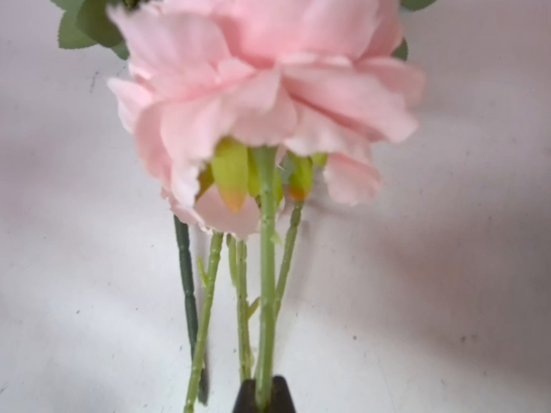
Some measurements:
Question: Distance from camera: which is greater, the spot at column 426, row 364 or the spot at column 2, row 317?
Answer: spot at column 2, row 317

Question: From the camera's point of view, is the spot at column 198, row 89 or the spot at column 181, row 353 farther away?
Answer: spot at column 181, row 353

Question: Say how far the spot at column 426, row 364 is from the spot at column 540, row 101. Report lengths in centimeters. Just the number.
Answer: 15.4

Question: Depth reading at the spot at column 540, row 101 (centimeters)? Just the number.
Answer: 18.9

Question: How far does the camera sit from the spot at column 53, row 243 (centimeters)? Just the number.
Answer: 24.2

